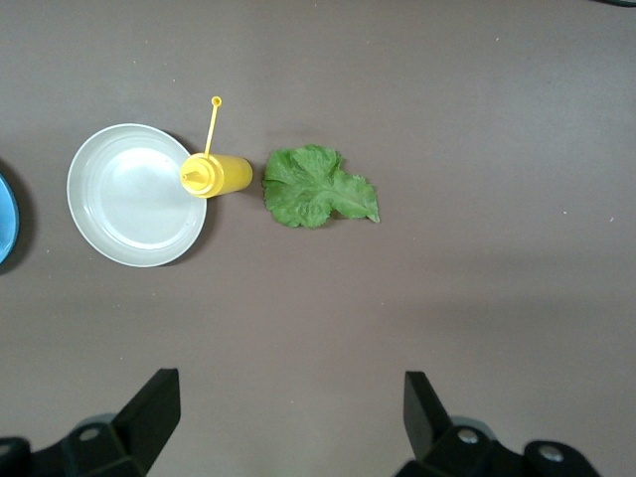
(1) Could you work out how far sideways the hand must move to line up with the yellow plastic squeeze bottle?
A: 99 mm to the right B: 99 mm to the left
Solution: B: 99 mm to the left
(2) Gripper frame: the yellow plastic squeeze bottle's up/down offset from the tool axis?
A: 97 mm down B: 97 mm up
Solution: B: 97 mm up
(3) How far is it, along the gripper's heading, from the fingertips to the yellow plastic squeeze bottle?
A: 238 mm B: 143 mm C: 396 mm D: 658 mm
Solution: A: 238 mm
